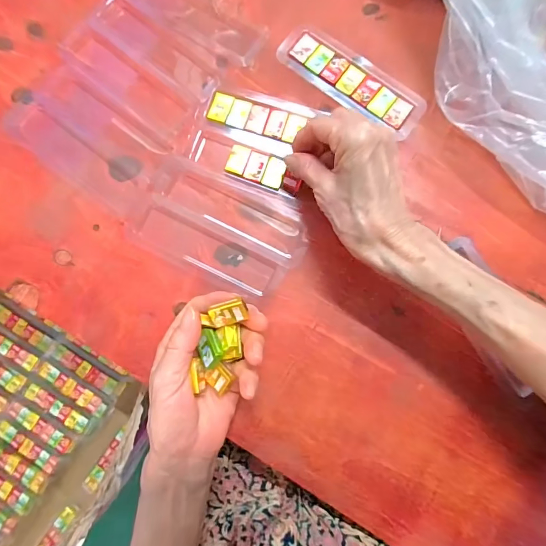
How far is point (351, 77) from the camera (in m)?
0.324
